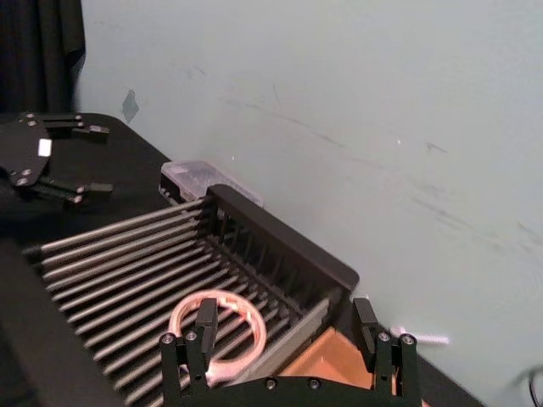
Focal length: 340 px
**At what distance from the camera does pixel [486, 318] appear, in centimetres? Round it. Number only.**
34

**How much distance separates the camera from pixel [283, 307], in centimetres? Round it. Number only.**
38

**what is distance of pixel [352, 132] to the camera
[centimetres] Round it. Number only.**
40

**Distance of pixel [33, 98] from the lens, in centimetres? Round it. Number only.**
82

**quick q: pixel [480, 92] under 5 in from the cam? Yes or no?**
no

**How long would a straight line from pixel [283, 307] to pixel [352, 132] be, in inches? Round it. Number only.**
9

